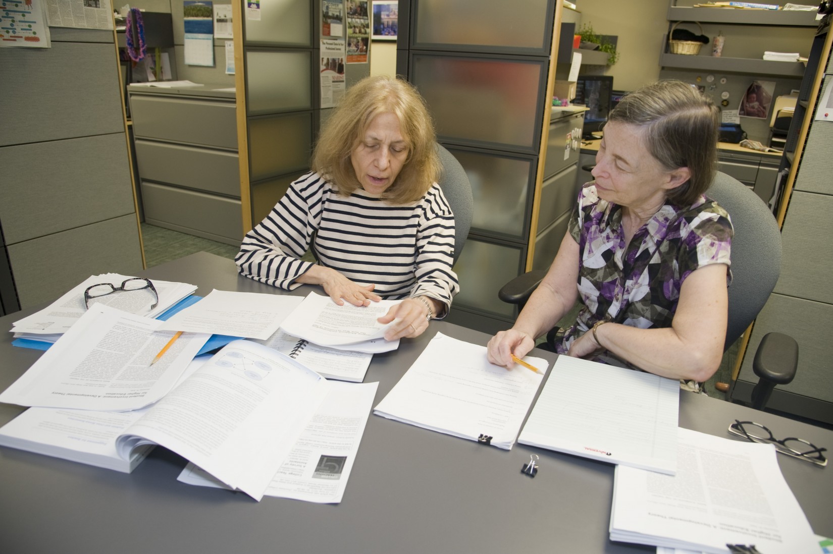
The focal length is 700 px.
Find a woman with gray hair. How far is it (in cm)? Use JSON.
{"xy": [640, 248], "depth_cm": 126.1}
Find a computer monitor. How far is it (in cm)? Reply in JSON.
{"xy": [594, 101], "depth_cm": 348.6}
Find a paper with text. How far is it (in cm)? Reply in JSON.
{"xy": [316, 449], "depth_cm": 92.3}
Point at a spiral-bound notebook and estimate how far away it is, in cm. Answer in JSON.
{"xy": [321, 356], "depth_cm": 112.1}
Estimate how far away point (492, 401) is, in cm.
102.9
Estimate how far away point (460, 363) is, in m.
1.122
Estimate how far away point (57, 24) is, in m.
2.136
